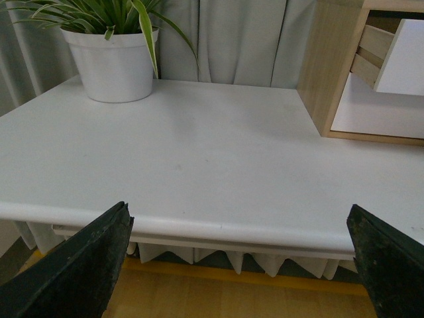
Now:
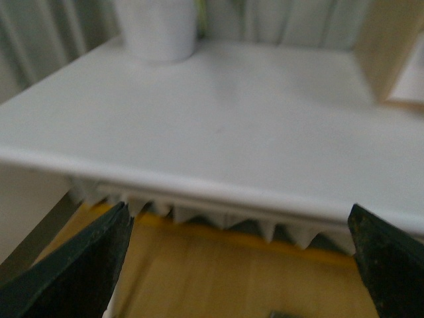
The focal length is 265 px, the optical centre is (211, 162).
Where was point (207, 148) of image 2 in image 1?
[166, 186]
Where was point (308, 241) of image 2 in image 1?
[276, 268]
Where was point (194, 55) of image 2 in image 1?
[151, 95]
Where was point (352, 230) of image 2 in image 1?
on the gripper
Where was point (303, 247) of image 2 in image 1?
[272, 275]
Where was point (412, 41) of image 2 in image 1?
[341, 82]
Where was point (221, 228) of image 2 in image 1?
[190, 262]
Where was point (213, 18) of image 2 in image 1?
[169, 60]
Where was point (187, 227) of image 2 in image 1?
[154, 265]
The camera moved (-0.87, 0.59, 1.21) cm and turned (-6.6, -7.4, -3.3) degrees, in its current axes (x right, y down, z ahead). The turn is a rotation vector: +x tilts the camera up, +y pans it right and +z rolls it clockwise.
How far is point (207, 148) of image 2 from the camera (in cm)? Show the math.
Same point in image 1: (166, 186)
Lens distortion: small
Corrected for the turn = (166, 186) rotated by (6.6, 7.4, 3.3) degrees = (200, 154)
Shift in x = 200 − 207 = -7 px, too small to triangulate
Depth ≈ 33.4 cm
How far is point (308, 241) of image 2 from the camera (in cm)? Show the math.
Same point in image 1: (276, 268)
Lens distortion: small
Corrected for the turn = (276, 268) rotated by (6.6, 7.4, 3.3) degrees = (305, 242)
Shift in x = 305 − 308 = -3 px, too small to triangulate
Depth ≈ 97.1 cm
